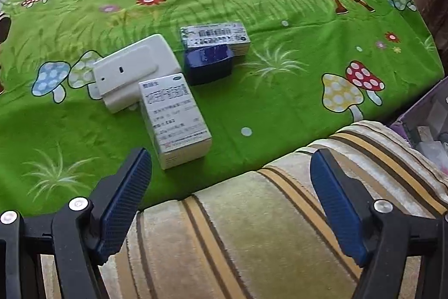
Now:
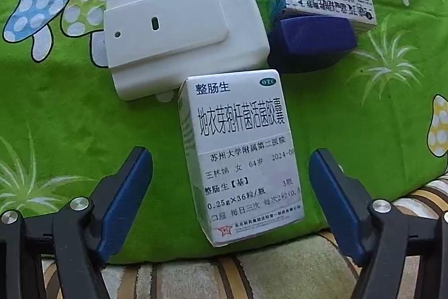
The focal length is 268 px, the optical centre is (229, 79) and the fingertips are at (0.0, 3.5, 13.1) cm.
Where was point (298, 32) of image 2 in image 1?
[196, 57]
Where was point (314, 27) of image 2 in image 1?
[205, 53]
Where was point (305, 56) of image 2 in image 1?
[202, 69]
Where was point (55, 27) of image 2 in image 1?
[65, 84]
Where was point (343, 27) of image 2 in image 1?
[223, 49]
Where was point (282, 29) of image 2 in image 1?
[186, 58]
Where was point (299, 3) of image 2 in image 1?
[195, 43]
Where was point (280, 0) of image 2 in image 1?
[184, 44]
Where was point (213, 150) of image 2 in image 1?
[155, 109]
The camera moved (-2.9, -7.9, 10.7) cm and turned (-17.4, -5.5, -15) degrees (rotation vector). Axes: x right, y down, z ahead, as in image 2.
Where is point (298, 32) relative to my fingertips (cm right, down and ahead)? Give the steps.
Match in image 1: (196, 57)
Lens distortion: small
Corrected for the turn = (196, 57) rotated by (17.4, 5.5, 15) degrees = (239, -34)
Shift in y = -34 − 32 = -66 px
Pixels from centre = -34 − 79 = -113 px
Depth = (focal length × move down − pixels from centre × move ahead) / shift = (268 × (-7.9) − (-113) × 10.7) / (-66) = (-2117.2 − (-1209.1)) / (-66) = -908.1 / (-66) = 13.8 cm
Right of the camera ≈ 3.7 cm
Down from the camera ≈ -2.5 cm
Offset = (right, down, depth) − fingertips = (3.7, -2.5, 13.8) − (0.0, 3.5, 13.1) = (3.7, -6.0, 0.7) cm
Between the fingers? no
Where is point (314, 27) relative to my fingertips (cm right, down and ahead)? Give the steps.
Match in image 1: (205, 53)
Lens distortion: small
Corrected for the turn = (205, 53) rotated by (17.4, 5.5, 15) degrees = (249, -36)
Shift in x = 249 − 314 = -65 px
Pixels from centre = 249 − 229 = 20 px
Depth = (focal length × move right − pixels from centre × move ahead) / shift = (268 × (-2.9) − 20 × 10.7) / (-65) = (-777.2 − 214) / (-65) = -991.2 / (-65) = 15.2 cm
Right of the camera ≈ 5.1 cm
Down from the camera ≈ -3.1 cm
Offset = (right, down, depth) − fingertips = (5.1, -3.1, 15.2) − (0.0, 3.5, 13.1) = (5.1, -6.6, 2.1) cm
Between the fingers? no
